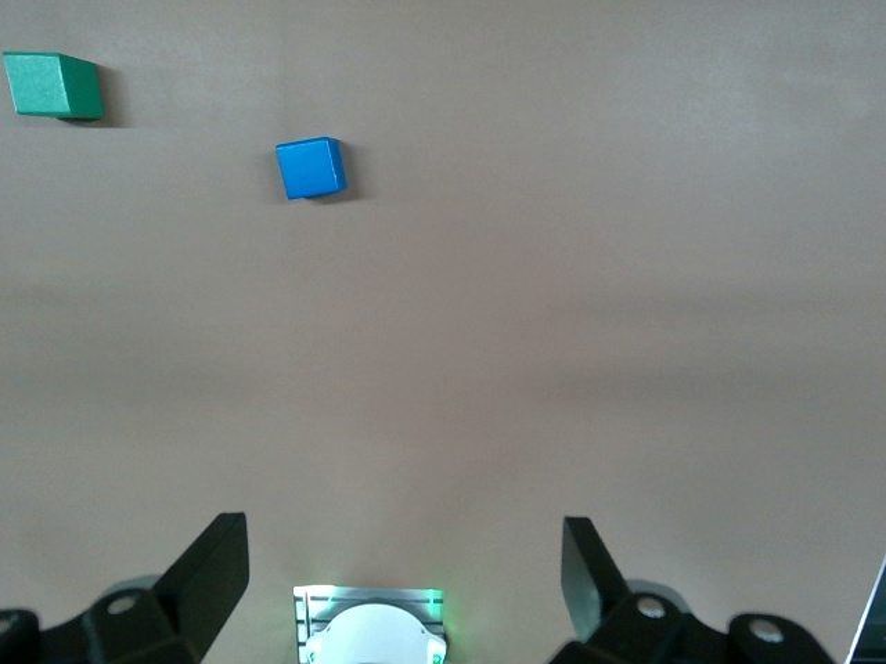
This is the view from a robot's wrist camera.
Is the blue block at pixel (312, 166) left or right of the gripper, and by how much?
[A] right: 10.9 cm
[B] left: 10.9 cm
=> [B] left: 10.9 cm
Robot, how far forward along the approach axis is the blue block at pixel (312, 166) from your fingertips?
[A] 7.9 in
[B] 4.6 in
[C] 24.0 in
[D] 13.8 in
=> [D] 13.8 in
